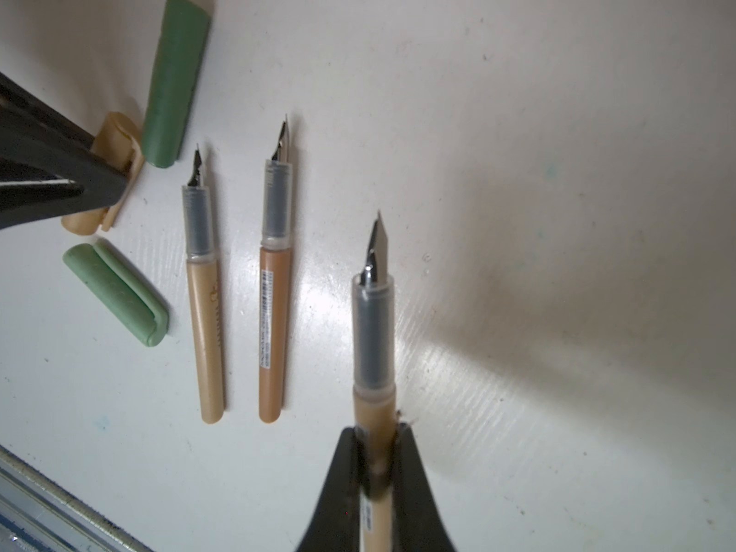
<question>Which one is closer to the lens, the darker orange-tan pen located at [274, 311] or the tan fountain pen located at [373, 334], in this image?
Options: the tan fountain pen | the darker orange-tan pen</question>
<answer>the tan fountain pen</answer>
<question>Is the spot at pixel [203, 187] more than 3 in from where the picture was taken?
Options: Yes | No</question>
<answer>Yes</answer>
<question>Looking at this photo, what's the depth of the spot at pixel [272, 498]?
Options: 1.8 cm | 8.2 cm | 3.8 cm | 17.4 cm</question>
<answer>17.4 cm</answer>
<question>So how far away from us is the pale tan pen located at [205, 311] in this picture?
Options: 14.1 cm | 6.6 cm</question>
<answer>14.1 cm</answer>
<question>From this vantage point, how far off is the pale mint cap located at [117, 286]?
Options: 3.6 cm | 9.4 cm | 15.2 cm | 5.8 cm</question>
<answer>15.2 cm</answer>
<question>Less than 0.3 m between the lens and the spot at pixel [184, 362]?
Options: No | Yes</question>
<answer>Yes</answer>
